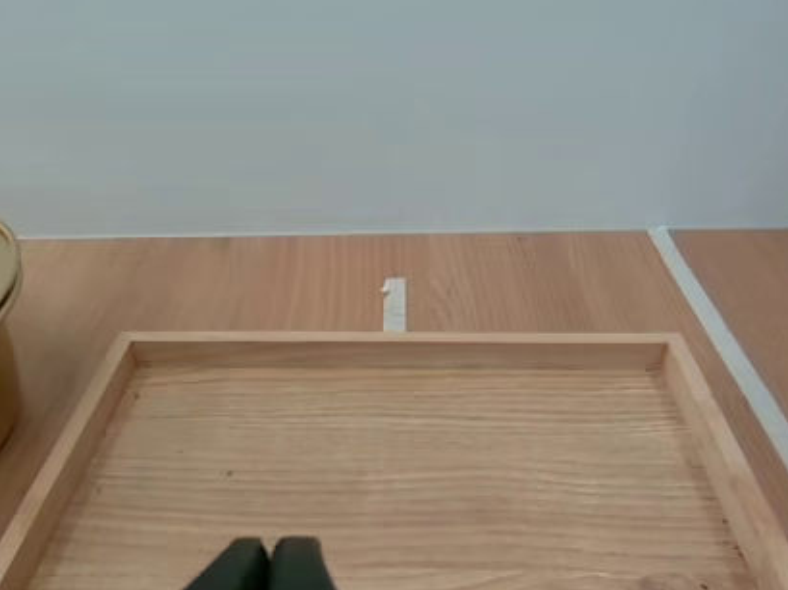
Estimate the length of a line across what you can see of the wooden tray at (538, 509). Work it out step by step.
True size ≈ 26.0 cm
Edge pixels: (27, 495), (772, 515)
Size in the image = sqrt((772 - 27)^2 + (515 - 495)^2) = 745 px
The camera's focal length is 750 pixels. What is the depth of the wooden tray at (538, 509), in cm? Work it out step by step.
Distance = focal length * true size / size in the image = 750 * 26.0 / 745 = 26.2 cm
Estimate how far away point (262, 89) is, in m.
0.43
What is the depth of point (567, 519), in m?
0.27
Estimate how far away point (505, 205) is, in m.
0.47
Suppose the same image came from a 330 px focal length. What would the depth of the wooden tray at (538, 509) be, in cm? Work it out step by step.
Distance = focal length * true size / size in the image = 330 * 26.0 / 745 = 11.5 cm
